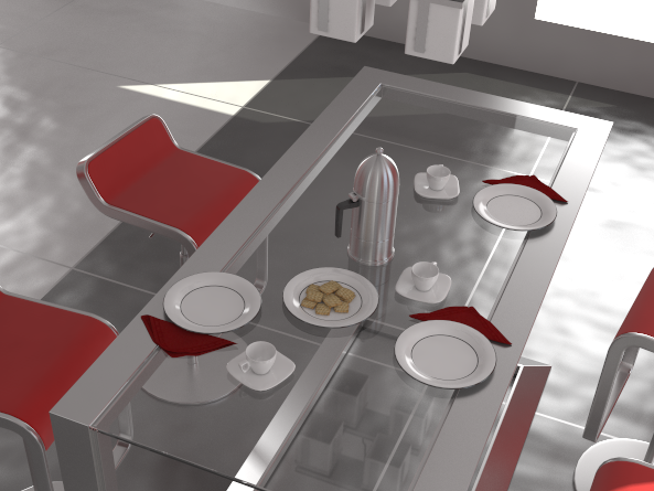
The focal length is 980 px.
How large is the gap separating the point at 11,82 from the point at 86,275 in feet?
5.69

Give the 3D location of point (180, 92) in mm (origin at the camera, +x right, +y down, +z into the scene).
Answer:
(-757, -789, 5115)

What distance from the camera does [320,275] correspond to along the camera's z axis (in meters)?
2.25

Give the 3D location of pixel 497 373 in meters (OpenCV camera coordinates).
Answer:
(0.36, 0.27, 2.03)

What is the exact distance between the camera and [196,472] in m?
3.06

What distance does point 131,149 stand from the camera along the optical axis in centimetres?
306

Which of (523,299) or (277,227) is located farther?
(277,227)

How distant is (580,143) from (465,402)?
1152mm

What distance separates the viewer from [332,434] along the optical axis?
1.87 m

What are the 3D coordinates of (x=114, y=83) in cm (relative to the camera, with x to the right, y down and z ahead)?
(-111, -84, 516)

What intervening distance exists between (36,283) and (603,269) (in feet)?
7.46

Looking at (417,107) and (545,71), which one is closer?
(417,107)

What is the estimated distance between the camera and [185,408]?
191cm

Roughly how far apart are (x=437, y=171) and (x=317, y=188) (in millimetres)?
321

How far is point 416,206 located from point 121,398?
96 centimetres

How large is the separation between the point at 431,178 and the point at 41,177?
2.42 m

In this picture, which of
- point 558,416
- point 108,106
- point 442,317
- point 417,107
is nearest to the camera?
point 442,317

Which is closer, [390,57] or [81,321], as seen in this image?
[81,321]

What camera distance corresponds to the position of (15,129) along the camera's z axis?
4.73 meters

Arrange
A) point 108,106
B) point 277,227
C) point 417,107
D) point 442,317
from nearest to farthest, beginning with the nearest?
point 442,317 → point 277,227 → point 417,107 → point 108,106

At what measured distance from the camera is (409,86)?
3.07 meters

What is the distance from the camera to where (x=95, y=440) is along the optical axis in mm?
1894

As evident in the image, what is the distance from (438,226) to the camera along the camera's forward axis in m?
2.45
